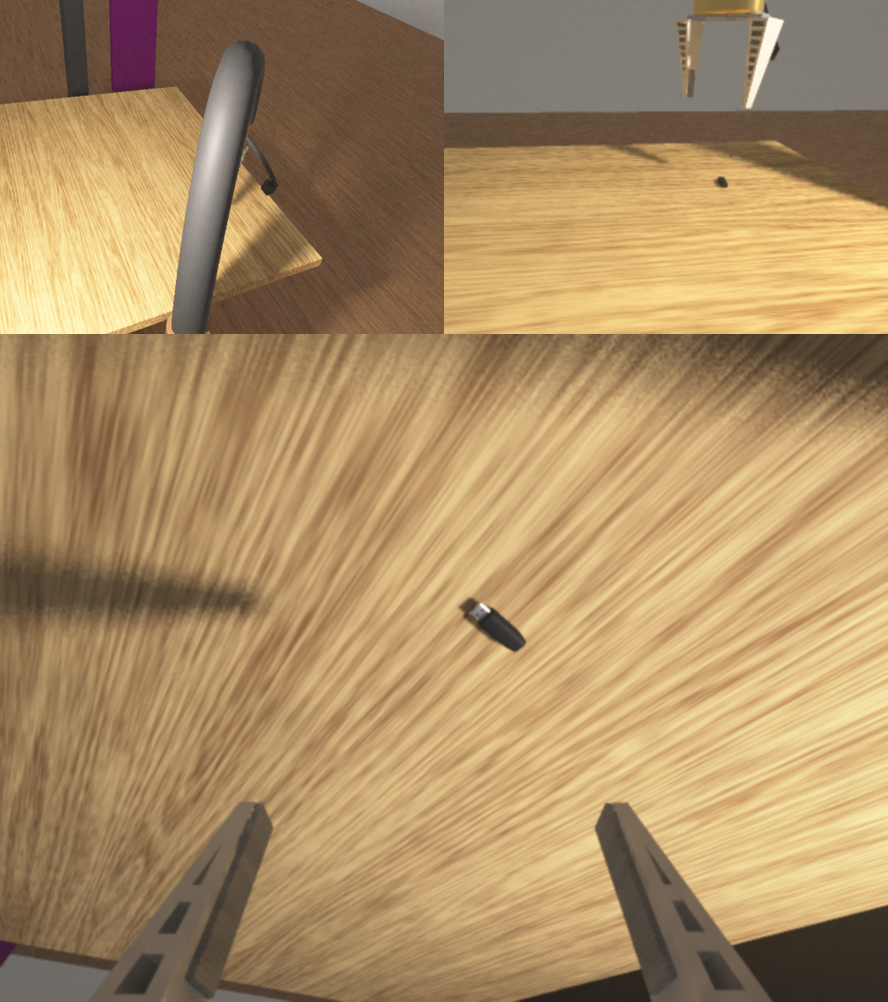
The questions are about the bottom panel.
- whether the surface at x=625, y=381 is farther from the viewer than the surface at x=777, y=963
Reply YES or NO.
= NO.
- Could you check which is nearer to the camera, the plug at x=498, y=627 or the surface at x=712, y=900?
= plug at x=498, y=627
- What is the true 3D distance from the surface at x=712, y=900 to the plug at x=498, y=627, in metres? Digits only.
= 0.430
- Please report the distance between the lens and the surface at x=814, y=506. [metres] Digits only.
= 0.165
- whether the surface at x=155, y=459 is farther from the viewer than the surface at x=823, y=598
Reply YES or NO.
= NO.
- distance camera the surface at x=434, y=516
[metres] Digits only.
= 0.170
